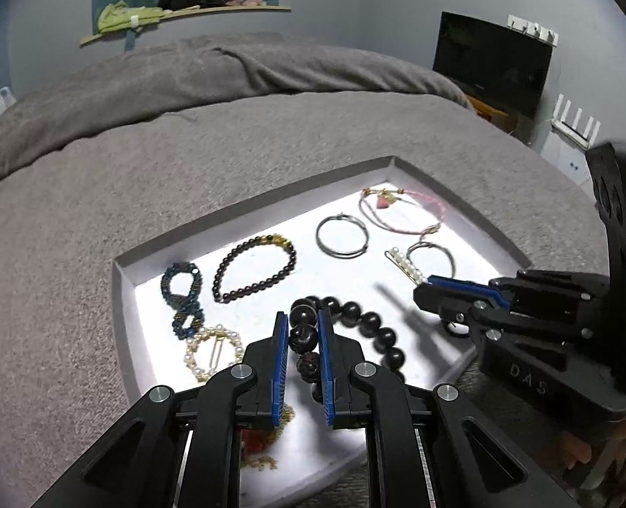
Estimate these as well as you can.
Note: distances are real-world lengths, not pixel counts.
The point at x=476, y=265 lies at a distance from the point at x=174, y=108 of about 23 in.
Seen from the camera, the point at x=174, y=108 lies at a depth of 18 in.
Of the two, the point at x=320, y=417 and the point at x=476, y=265, the one nearest the camera is the point at x=320, y=417.
The range from the camera to the point at x=456, y=60 is 43 in.
